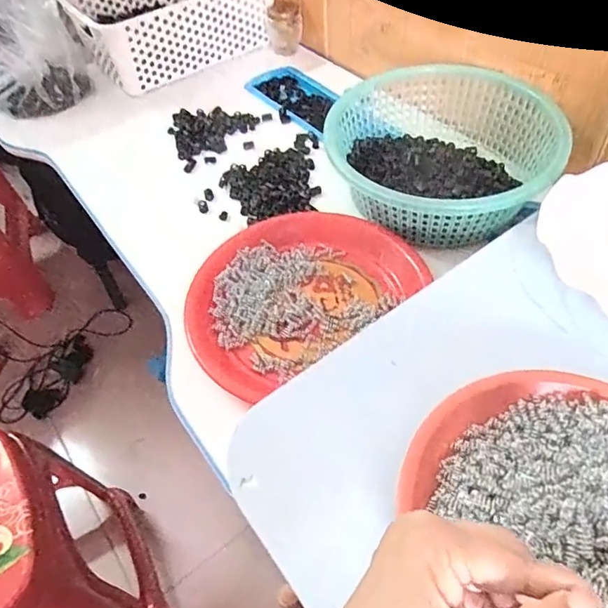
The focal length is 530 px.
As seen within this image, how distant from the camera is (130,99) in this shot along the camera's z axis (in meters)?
0.773

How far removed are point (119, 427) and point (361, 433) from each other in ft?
2.760

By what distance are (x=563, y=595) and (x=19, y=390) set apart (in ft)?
3.849

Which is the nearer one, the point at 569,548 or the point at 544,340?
the point at 569,548

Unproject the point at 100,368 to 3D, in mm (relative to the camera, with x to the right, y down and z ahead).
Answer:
(-461, 146, 1194)

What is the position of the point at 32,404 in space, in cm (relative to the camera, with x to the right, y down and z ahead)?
(-58.6, 21.5, 114.1)

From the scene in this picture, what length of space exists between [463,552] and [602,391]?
18.9 centimetres

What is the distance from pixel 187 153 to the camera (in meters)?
0.669

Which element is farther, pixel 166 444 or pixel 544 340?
pixel 166 444

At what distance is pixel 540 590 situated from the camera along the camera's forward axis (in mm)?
220

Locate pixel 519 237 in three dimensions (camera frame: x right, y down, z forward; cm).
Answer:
(18.5, -5.7, 45.4)

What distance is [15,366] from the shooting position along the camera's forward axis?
3.820 ft

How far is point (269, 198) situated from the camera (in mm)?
604

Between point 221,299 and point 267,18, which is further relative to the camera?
point 267,18

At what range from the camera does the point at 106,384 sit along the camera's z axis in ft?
3.824

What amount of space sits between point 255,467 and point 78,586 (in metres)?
0.464

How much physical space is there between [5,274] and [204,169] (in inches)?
37.15

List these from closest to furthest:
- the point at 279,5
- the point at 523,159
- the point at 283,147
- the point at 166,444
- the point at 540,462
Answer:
the point at 540,462 → the point at 523,159 → the point at 283,147 → the point at 279,5 → the point at 166,444

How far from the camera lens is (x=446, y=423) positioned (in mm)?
341

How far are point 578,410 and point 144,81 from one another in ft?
2.267

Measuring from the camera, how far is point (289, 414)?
14.77 inches

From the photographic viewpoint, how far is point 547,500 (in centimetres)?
30.7

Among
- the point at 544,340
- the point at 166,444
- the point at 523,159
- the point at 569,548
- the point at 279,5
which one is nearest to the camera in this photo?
the point at 569,548
